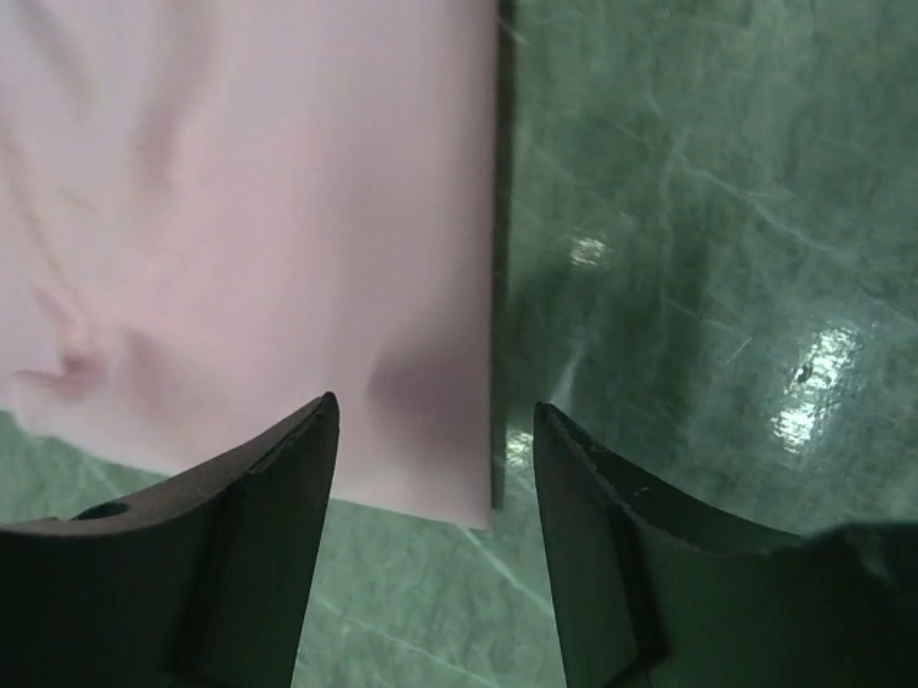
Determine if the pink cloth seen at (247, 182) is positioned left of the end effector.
yes
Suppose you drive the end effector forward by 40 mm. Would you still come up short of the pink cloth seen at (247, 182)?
yes
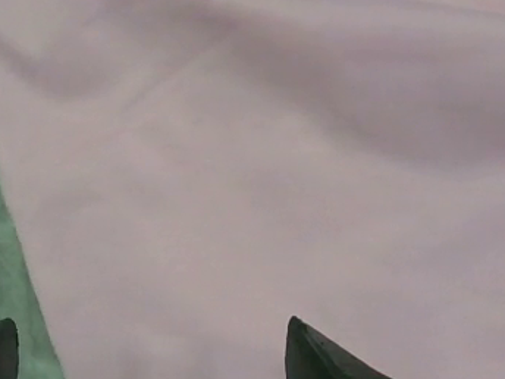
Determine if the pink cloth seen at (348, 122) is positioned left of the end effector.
no
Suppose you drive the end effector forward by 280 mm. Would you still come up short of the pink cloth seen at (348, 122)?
no
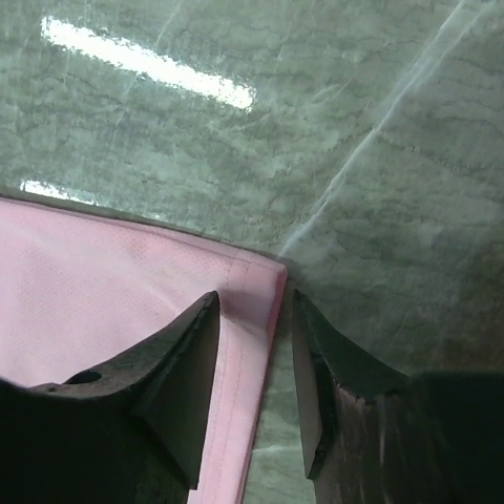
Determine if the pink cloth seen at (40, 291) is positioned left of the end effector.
yes
